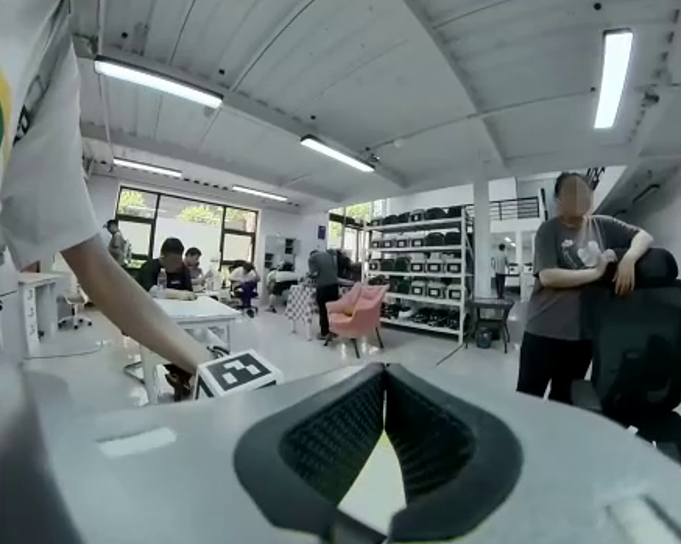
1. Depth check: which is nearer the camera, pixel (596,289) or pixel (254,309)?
pixel (596,289)
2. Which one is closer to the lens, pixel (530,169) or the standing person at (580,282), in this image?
the standing person at (580,282)
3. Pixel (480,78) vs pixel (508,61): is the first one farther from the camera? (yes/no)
yes
